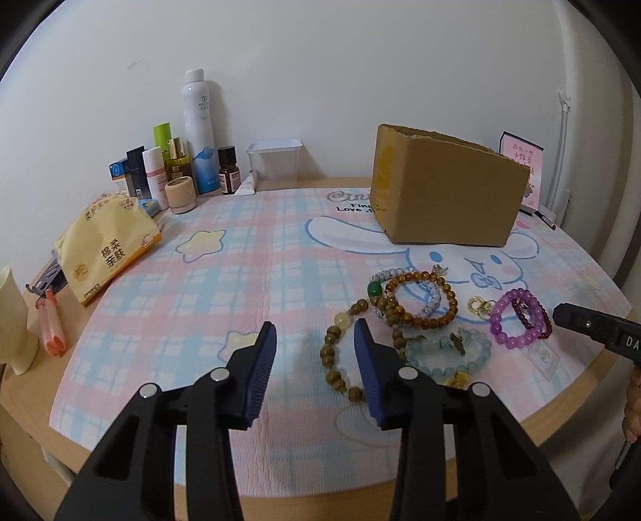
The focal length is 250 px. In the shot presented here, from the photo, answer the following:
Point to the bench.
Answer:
[601, 373]

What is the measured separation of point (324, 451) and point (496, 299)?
0.198 meters

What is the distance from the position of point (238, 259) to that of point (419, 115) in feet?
1.477

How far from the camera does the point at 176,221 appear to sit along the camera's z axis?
12.37 inches

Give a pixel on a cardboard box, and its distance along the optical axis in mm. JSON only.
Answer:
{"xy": [445, 188], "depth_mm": 213}

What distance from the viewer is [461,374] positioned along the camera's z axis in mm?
132

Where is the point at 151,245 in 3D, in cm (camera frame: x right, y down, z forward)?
(-19.9, -2.9, 24.7)

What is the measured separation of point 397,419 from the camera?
6.0cm

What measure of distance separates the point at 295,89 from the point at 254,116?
9.2cm

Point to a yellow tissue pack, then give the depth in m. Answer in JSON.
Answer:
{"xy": [108, 245], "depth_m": 0.196}

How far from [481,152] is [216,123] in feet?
1.432

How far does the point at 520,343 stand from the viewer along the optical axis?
0.143m

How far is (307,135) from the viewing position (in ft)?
1.380

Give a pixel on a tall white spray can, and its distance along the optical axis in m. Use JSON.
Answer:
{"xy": [198, 128], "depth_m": 0.341}

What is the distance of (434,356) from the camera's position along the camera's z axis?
14.9 centimetres

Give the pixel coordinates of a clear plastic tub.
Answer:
[275, 162]

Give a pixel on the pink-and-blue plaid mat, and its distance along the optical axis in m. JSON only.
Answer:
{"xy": [240, 281], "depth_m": 0.212}

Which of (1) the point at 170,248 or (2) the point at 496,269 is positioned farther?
(1) the point at 170,248

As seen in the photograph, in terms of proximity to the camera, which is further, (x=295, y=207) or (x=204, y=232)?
(x=295, y=207)

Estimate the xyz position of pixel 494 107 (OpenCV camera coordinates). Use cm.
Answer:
(42.1, -38.5, 37.5)

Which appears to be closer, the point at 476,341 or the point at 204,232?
the point at 476,341

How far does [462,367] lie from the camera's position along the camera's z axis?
0.138 metres

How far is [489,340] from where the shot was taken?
15.4 cm
